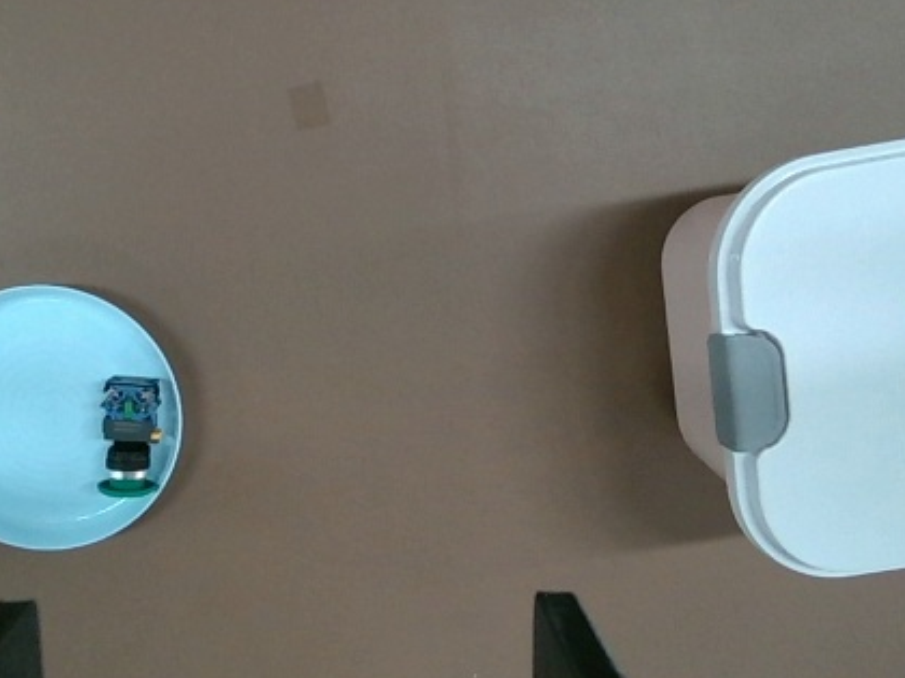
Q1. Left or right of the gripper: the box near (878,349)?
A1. right

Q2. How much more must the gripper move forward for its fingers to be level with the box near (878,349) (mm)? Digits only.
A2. 282

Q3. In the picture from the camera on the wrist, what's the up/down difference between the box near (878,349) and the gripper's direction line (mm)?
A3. up: 8

